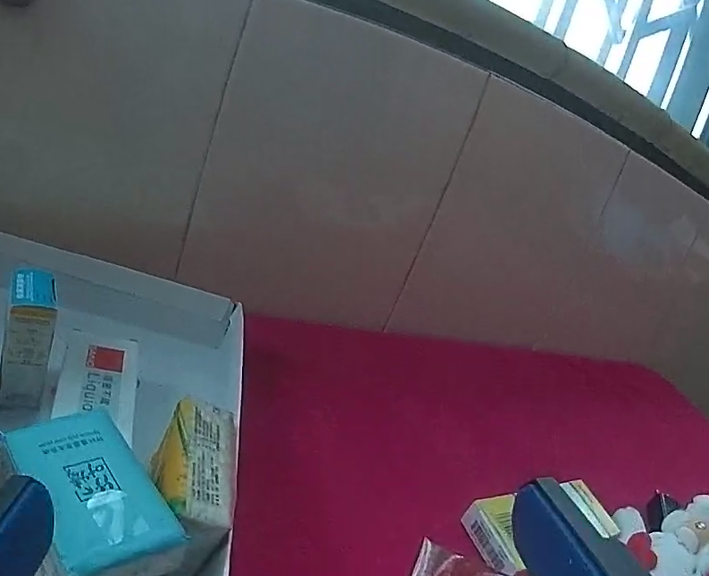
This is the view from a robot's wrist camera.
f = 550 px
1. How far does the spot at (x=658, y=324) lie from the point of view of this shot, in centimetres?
Approx. 67.0 cm
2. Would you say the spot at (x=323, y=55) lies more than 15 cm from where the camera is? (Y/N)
Y
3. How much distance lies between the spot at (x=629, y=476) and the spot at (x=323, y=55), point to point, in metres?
Approx. 0.440 m
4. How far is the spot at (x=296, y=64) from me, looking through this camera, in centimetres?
Approx. 36.7 cm
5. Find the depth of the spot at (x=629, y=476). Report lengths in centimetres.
Approx. 44.3 cm
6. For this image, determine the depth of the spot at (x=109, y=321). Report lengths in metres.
Approx. 0.361 m
